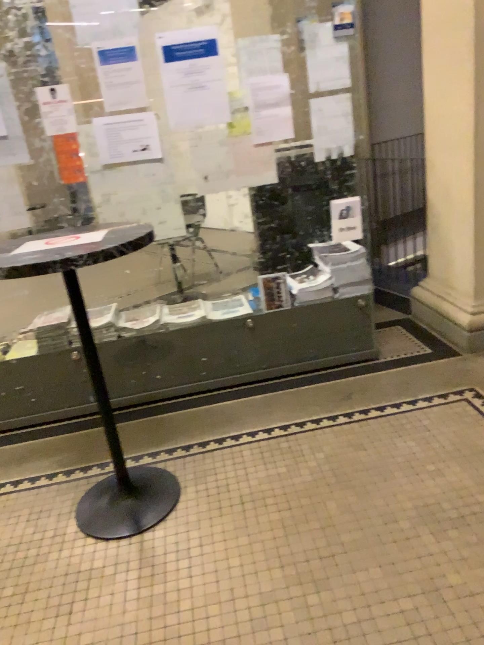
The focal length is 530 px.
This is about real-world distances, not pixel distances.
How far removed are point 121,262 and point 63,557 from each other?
4.82 feet

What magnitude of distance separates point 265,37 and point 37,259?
166 centimetres

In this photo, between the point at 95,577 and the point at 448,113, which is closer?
the point at 95,577

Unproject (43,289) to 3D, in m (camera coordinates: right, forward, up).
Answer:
(-1.02, 2.73, 0.13)

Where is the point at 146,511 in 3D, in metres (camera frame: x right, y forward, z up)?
(-0.38, 2.10, -0.78)

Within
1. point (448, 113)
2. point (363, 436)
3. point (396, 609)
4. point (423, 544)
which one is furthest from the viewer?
point (448, 113)

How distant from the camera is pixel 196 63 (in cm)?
249

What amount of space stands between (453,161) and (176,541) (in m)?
2.34

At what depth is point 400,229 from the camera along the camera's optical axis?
4.09 meters

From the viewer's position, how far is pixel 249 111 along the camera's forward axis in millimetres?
2594

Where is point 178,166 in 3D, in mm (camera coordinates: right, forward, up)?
(-309, 2646, 744)

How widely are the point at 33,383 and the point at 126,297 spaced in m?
0.70

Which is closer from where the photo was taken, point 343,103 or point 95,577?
point 95,577

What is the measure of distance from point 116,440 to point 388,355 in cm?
172

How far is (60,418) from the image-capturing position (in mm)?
2963

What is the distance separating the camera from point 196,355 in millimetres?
3004

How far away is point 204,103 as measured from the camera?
255 centimetres

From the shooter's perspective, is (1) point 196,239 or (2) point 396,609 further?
(1) point 196,239

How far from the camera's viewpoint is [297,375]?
10.0ft

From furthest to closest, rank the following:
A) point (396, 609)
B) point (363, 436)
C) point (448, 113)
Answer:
point (448, 113)
point (363, 436)
point (396, 609)

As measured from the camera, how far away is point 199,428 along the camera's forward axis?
269 centimetres

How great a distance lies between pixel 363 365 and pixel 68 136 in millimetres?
1980

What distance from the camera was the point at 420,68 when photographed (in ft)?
10.0
